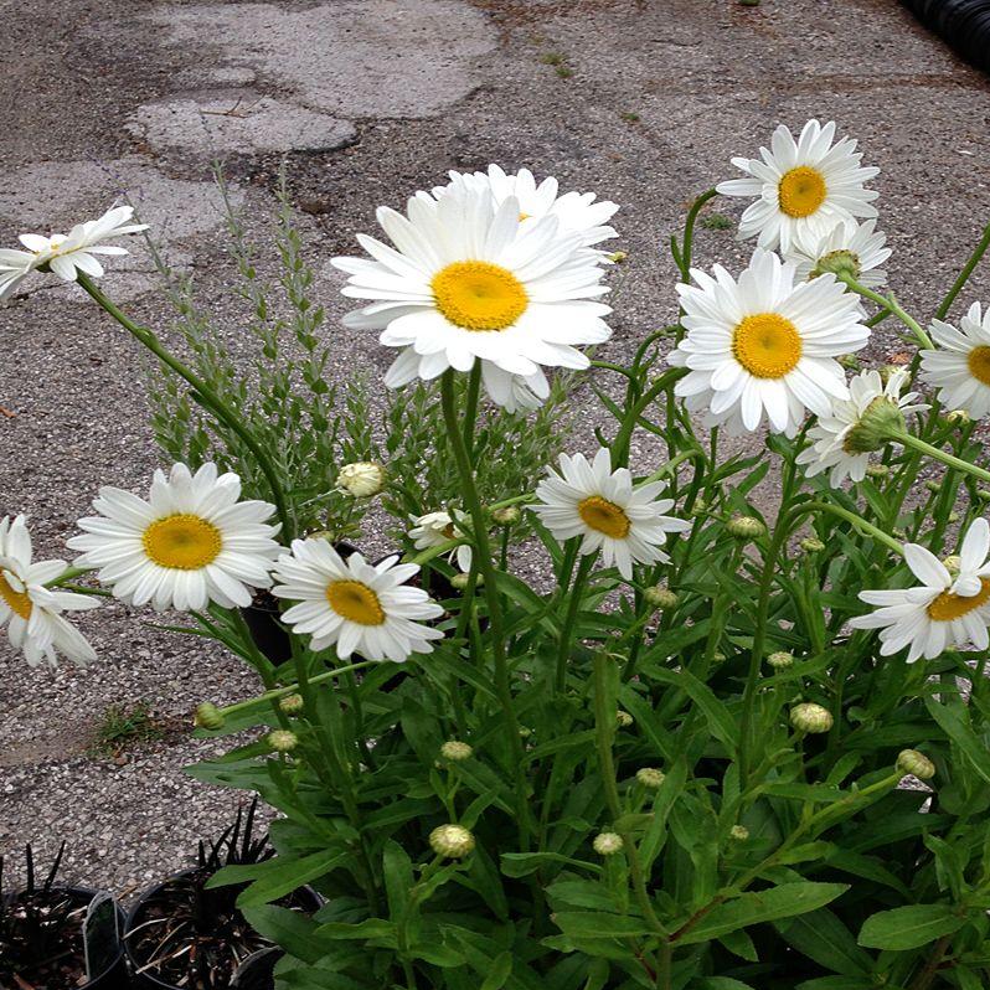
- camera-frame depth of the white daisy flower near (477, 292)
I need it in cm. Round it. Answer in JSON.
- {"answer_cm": 66}
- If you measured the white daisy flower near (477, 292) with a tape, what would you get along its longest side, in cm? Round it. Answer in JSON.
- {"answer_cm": 10}
